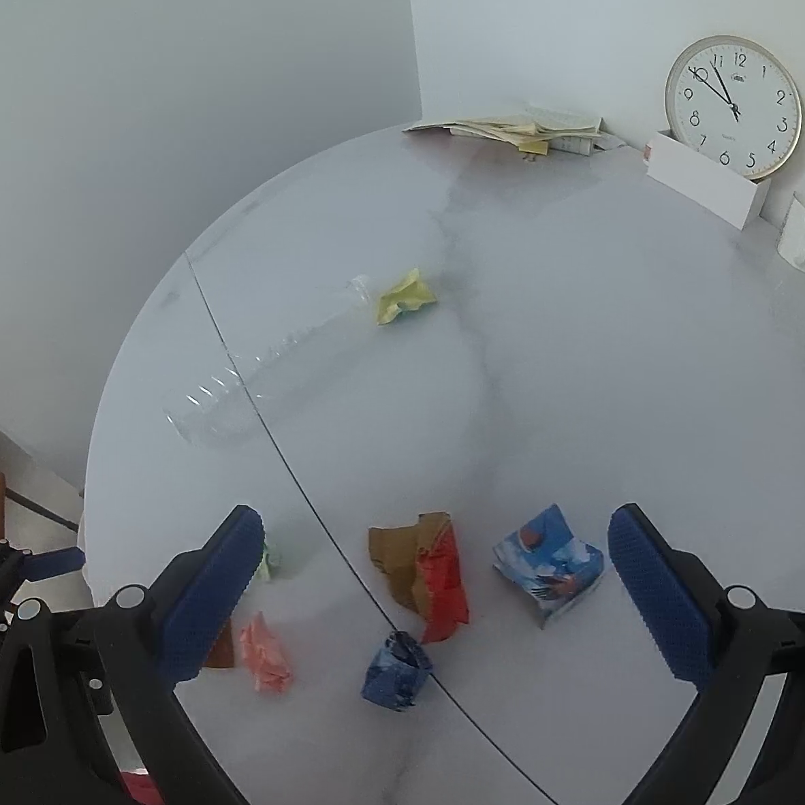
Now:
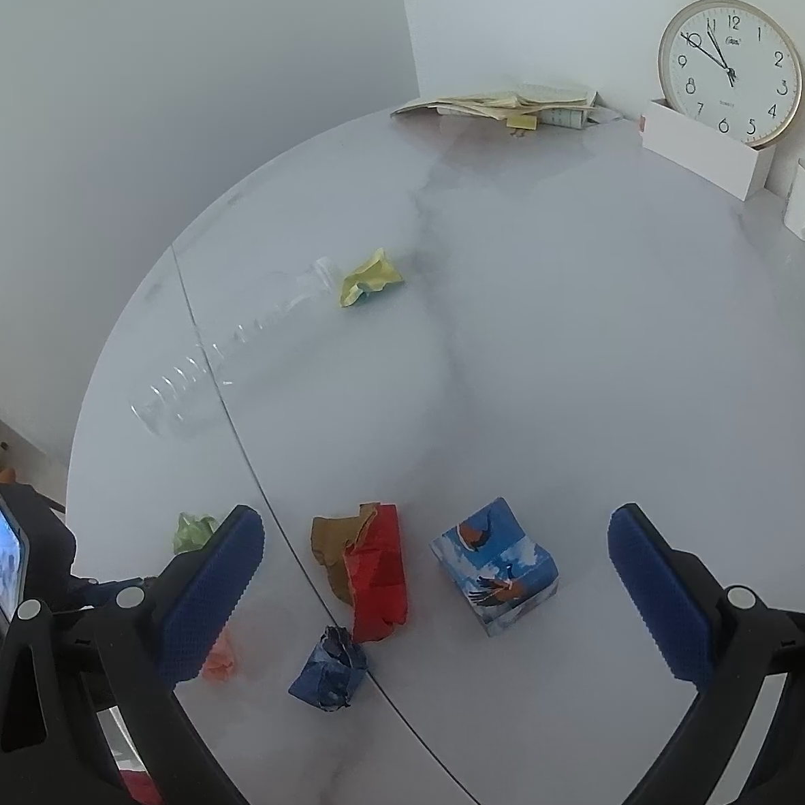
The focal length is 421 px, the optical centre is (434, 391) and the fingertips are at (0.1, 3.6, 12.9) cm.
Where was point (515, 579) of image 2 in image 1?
[573, 574]
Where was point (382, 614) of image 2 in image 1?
[452, 616]
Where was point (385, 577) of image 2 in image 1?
[451, 581]
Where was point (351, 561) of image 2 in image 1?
[424, 567]
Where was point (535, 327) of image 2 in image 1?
[563, 347]
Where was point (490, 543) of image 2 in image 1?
[545, 544]
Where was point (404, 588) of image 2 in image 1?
[461, 591]
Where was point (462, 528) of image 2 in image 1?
[521, 533]
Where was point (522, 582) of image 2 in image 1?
[578, 577]
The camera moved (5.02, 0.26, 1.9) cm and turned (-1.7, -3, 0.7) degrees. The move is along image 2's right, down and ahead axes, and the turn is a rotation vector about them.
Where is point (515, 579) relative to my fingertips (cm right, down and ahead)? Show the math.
Same point in image 1: (573, 574)
Lens distortion: too large to triangulate
Depth by eye ≈ 19.1 cm
Right of the camera ≈ 4.0 cm
Down from the camera ≈ 9.3 cm
Offset = (right, down, depth) - fingertips = (4.0, 9.3, 19.1) - (0.1, 3.6, 12.9) = (3.9, 5.7, 6.2) cm
Between the fingers? no
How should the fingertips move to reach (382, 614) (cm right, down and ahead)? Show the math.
Same point in image 1: (452, 616)
Lens distortion: too large to triangulate
Depth by eye ≈ 20.0 cm
Right of the camera ≈ -2.8 cm
Down from the camera ≈ 11.9 cm
Offset = (right, down, depth) - fingertips = (-2.8, 11.9, 20.0) - (0.1, 3.6, 12.9) = (-2.9, 8.3, 7.1) cm
Between the fingers? no
